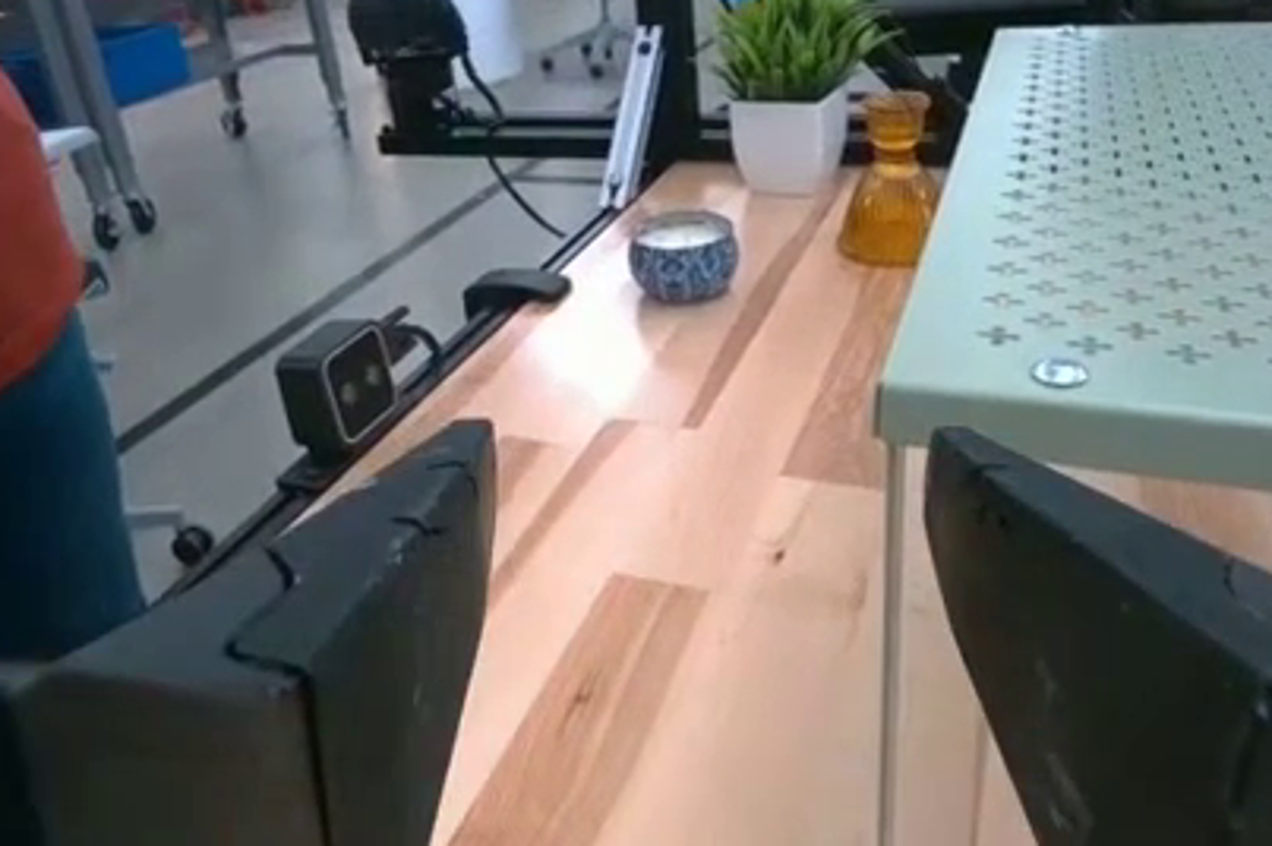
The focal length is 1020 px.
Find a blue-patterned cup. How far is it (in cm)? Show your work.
Pixel: (683, 244)
Endpoints: (629, 257), (737, 257)
Apparent size = 737 - 629 = 108 px
Physical size: about 6.1 cm
Depth = focal length * physical size / apparent size = 1020 * 6.1 / 108 = 57.6 cm
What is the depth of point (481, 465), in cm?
9.5
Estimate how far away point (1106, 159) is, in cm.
28.0
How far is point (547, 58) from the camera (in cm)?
451.0
